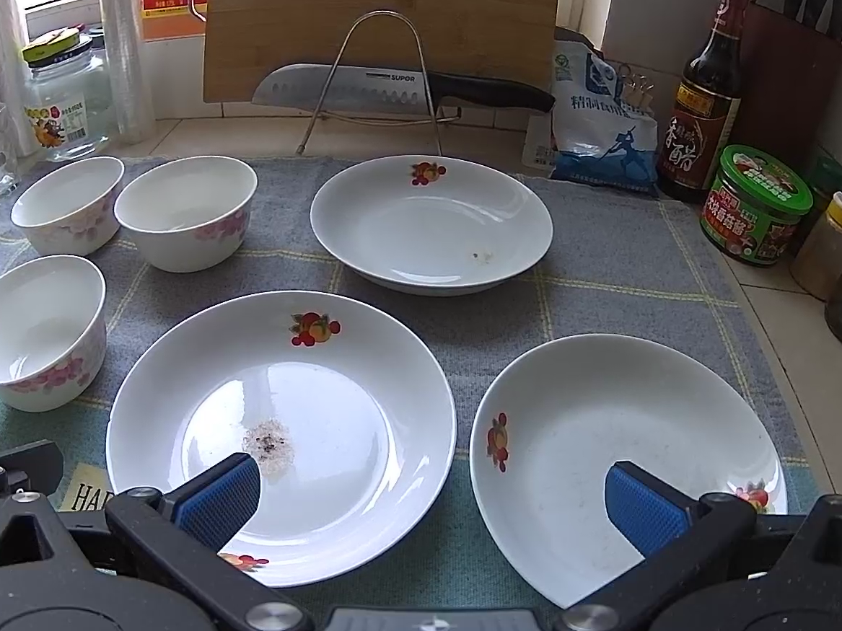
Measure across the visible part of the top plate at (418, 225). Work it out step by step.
Actual size: about 18.1 cm
Opposite edges: (310, 217), (552, 235)
Size in the image = sqrt((552 - 310)^2 + (235 - 217)^2) = 243 px
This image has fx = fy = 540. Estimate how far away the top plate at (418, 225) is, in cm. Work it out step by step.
Distance = focal length * actual size / size in the image = 540 * 18.1 / 243 = 40.2 cm
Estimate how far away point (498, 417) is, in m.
0.28
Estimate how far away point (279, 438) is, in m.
0.28
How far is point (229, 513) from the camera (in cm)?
11.1
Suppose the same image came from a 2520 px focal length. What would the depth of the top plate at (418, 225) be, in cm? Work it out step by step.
Distance = focal length * actual size / size in the image = 2520 * 18.1 / 243 = 187.7 cm
